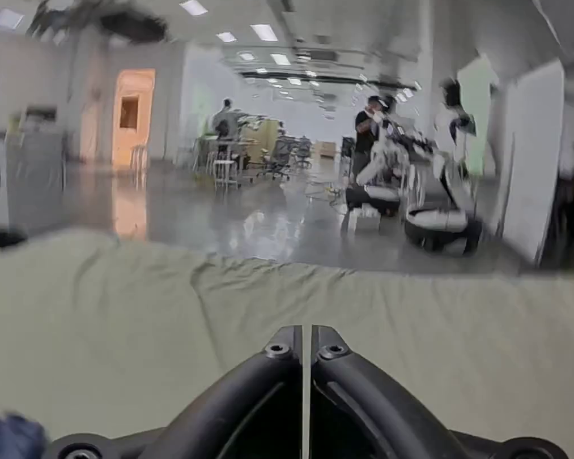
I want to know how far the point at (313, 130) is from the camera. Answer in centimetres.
636.1 centimetres or so.

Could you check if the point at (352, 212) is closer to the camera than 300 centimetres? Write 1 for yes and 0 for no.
0

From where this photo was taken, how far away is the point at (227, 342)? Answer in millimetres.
Roughly 580 millimetres from the viewpoint.

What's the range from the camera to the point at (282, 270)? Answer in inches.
36.6 inches.

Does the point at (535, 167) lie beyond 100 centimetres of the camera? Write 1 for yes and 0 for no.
1

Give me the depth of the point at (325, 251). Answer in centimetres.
268.4 centimetres, roughly.

